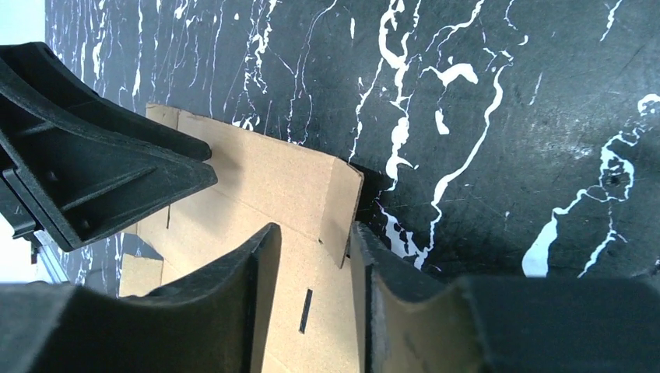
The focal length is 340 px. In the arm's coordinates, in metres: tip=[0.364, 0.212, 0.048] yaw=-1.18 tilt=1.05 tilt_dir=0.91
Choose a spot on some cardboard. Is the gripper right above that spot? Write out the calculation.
Cardboard: at (287, 186)
Going straight down, the gripper lands at: (355, 223)
Error right in the picture ≈ -0.049 m
Error up in the picture ≈ 0.019 m
Picture right, in the arm's axes = (cos(yaw), sin(yaw)) = (cos(-1.18), sin(-1.18)) = (0.381, -0.925)
Picture up, in the arm's axes = (-sin(yaw), cos(yaw)) = (0.925, 0.381)
Move = error right × picture right + error up × picture up = -0.049 × (0.381, -0.925) + 0.019 × (0.925, 0.381) = (-0.001, 0.053) m
Target = tip + move = (0.364, 0.212) + (-0.001, 0.053) = (0.363, 0.265) m
Distance to move = √((-0.001)² + 0.053²) = 0.053 m
Lined up (within 0.02 m)? 0.053 ≥ 0.02, so no
